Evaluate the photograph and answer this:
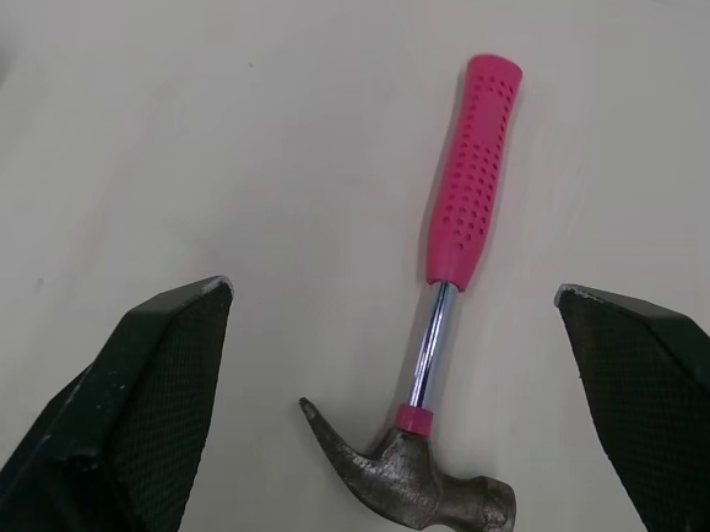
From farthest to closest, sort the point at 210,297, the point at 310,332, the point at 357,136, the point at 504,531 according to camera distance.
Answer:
the point at 357,136 > the point at 310,332 > the point at 504,531 > the point at 210,297

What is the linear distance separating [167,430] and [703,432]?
72mm

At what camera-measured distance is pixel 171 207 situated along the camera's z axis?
18.1cm

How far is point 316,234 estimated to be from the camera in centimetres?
18.6

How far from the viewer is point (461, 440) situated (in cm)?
16.5

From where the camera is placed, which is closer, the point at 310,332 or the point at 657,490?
the point at 657,490

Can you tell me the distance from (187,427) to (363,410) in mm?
98

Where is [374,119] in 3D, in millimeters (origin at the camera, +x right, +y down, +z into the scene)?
(8, -63, 205)

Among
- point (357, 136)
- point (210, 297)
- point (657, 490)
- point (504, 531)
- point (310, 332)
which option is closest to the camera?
point (657, 490)

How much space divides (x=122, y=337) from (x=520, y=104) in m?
0.199

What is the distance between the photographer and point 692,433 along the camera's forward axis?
6.3 centimetres

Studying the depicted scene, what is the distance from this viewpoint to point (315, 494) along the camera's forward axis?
15.4cm

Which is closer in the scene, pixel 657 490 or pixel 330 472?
pixel 657 490

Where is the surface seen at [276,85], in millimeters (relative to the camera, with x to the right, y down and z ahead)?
(-34, -78, 205)

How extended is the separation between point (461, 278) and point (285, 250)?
0.067 metres

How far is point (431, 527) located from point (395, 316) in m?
0.071

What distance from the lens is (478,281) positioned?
186 mm

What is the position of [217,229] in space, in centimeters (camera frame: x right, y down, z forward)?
(-5.1, -1.3, 18.0)

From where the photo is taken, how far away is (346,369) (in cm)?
17.0

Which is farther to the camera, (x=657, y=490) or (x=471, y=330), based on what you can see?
(x=471, y=330)

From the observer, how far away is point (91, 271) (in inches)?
6.69

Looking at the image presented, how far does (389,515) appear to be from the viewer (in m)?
0.147

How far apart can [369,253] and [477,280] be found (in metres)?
0.043
